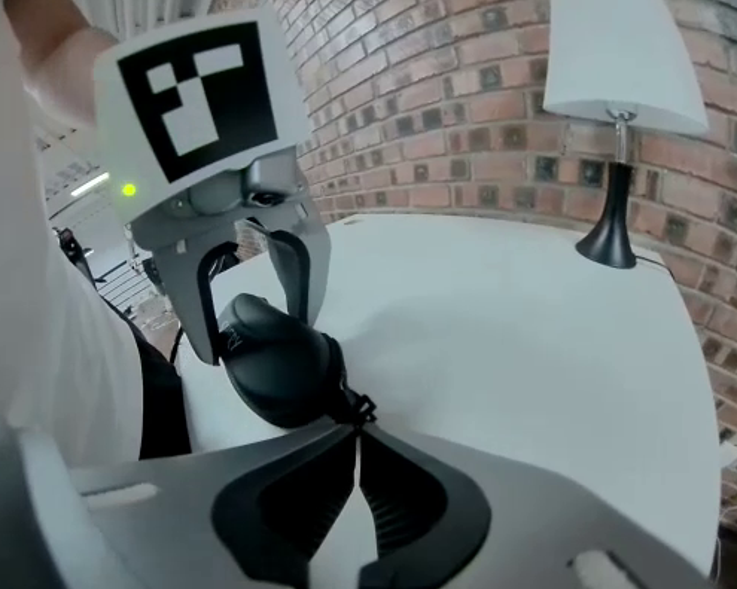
The point at 319,150: how much farther than the case at 277,360?
0.632 m.

please estimate depth for the point at 469,238
0.382 m.

